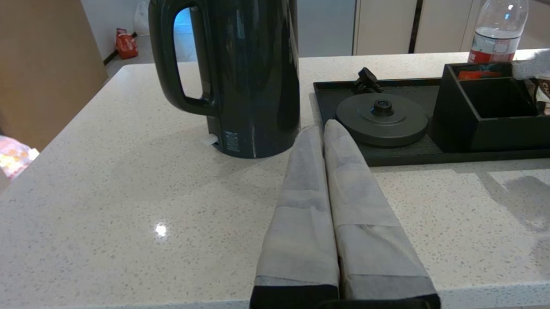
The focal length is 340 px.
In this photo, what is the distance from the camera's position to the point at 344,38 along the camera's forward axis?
6.196 ft

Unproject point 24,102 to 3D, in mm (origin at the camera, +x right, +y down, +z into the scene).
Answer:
(-1345, -284, 1897)

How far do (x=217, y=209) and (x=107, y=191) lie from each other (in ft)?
0.50

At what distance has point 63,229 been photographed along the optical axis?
39.8 cm

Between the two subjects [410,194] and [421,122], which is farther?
[421,122]

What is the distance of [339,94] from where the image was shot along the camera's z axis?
2.060 feet

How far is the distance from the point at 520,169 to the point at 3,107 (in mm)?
2134

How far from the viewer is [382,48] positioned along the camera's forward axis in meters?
1.98

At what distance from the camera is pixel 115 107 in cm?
62.6

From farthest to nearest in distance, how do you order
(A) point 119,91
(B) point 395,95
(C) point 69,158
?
(A) point 119,91 > (B) point 395,95 > (C) point 69,158

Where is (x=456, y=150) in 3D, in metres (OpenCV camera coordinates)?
(0.256, -0.006, 0.466)

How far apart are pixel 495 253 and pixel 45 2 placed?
105.35 inches

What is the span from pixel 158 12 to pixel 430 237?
368mm

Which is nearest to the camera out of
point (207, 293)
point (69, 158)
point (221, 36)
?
point (207, 293)

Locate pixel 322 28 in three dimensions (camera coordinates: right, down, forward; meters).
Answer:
(0.259, -0.686, 1.847)

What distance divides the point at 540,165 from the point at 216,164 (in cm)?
43.7

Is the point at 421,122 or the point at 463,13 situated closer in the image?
the point at 421,122

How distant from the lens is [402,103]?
55.0cm

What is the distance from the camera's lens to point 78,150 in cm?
52.2

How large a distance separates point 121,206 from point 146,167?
76 millimetres

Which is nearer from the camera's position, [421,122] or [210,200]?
[210,200]

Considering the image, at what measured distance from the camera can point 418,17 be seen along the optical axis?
73.65 inches

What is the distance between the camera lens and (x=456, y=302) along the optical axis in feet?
1.03
